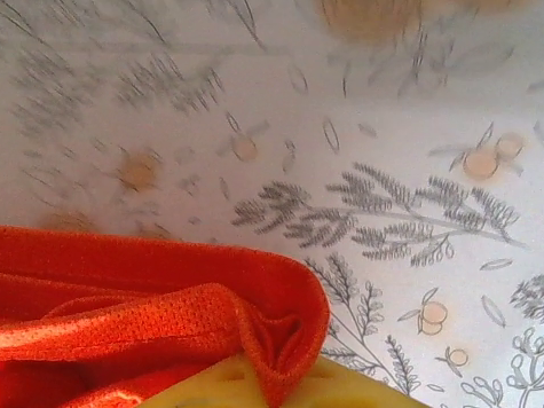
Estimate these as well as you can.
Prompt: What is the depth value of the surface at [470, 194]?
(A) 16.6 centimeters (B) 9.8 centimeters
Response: A

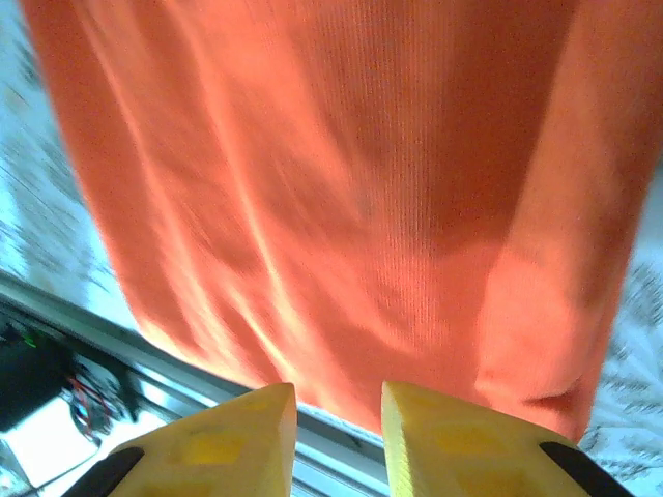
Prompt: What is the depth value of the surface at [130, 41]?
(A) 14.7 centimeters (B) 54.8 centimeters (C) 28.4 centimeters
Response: A

